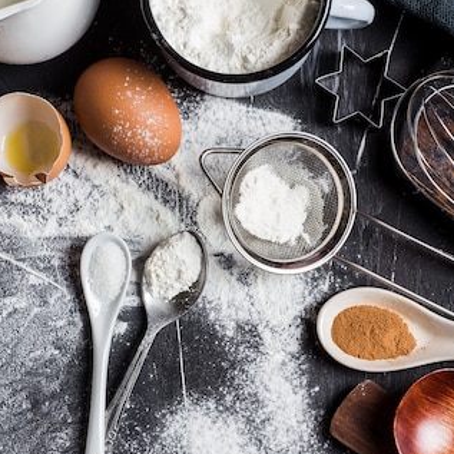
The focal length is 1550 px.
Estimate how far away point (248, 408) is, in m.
0.783
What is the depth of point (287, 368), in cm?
78.4
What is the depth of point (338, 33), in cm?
78.9
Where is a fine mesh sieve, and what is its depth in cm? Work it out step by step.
Pixel: (295, 175)
Opposite edges: (292, 271), (295, 135)
Span in the image = √((295 - 292)² + (271 - 135)²) = 136 px
True span ≈ 6.8 cm
Depth = focal length × true span / span in the image = 1550 × 6.8 / 136 = 77.5 cm
